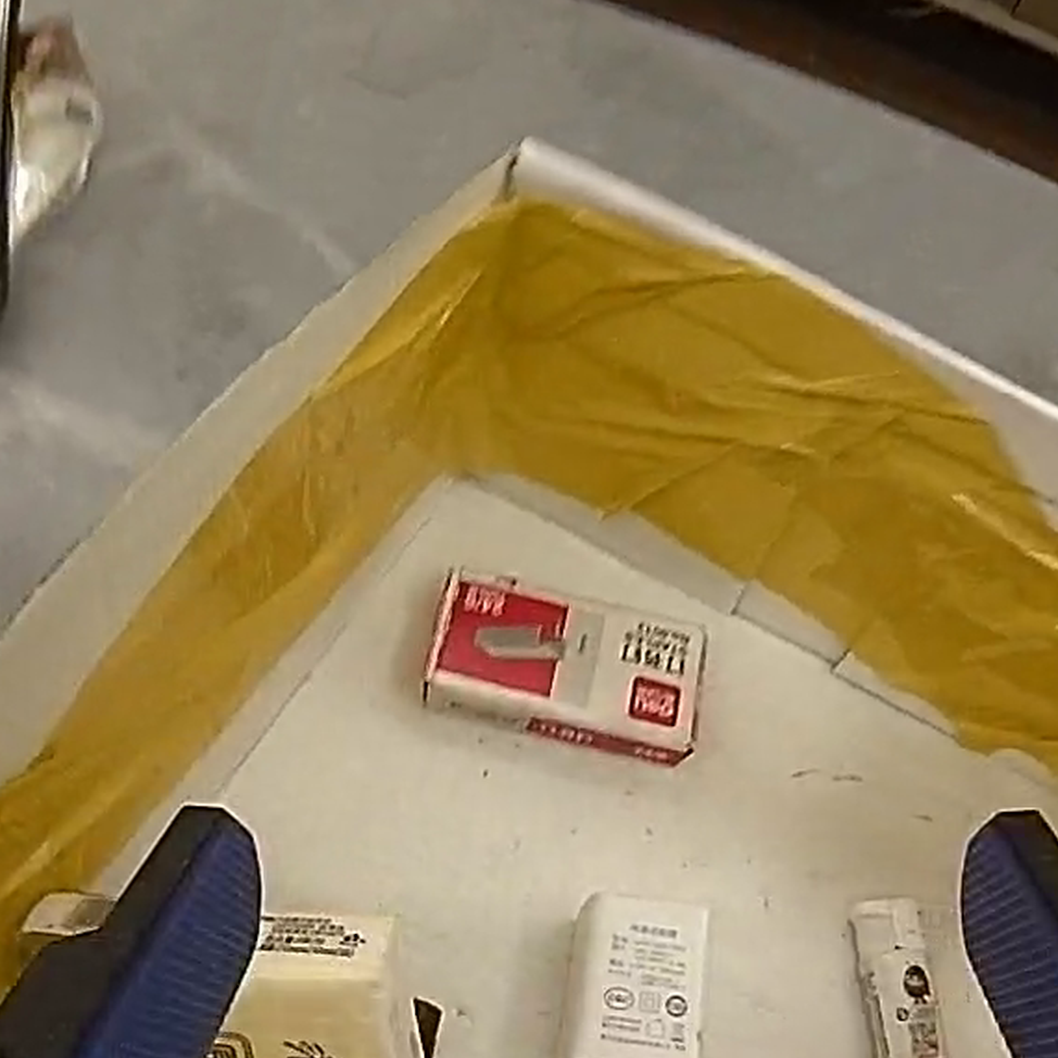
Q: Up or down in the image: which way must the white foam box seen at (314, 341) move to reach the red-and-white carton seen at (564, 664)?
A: Down
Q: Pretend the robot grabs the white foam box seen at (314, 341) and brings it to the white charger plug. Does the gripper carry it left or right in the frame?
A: Right
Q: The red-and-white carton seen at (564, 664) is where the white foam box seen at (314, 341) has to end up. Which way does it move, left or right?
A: Right
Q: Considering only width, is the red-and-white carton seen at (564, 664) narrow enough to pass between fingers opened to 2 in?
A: Yes
